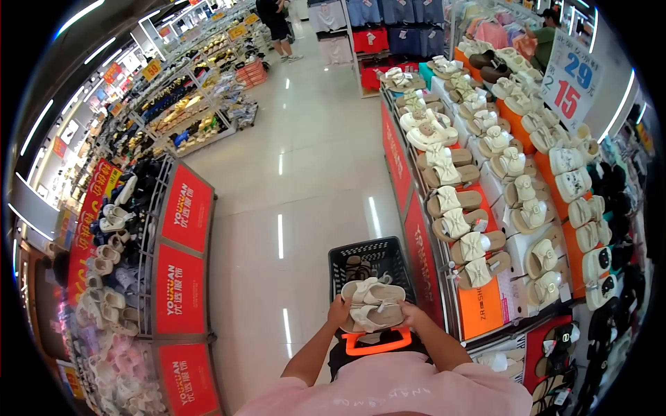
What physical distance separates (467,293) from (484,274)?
0.104 metres

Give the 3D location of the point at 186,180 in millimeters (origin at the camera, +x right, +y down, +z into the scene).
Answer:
(-1372, -269, 1625)

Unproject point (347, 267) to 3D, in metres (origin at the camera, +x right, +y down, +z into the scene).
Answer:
(0.082, 0.354, 1.254)

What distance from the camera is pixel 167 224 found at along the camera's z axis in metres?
1.294

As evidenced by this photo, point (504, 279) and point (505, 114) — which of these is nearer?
point (504, 279)

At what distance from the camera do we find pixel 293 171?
7.098ft

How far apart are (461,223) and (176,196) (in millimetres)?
1951

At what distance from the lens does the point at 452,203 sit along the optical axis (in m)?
0.666

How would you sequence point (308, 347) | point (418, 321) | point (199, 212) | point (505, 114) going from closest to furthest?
point (308, 347), point (418, 321), point (505, 114), point (199, 212)

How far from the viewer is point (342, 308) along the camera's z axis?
26.13 inches

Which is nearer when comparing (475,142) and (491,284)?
(491,284)

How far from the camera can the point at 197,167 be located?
2321 millimetres

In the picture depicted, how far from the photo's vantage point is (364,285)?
70.0 centimetres

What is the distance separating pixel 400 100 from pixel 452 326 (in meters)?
1.092

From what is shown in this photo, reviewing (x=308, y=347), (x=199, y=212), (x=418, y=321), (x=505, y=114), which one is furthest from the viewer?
(x=199, y=212)

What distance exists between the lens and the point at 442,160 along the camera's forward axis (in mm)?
729

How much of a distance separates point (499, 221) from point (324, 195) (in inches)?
68.14

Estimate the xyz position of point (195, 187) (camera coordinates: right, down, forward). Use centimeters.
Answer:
(-133.5, -20.6, 173.3)

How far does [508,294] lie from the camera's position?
0.558 metres

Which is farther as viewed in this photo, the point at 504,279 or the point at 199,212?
the point at 199,212

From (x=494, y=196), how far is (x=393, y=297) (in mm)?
546

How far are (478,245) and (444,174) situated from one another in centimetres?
28.8

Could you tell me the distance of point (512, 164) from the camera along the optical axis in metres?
0.557
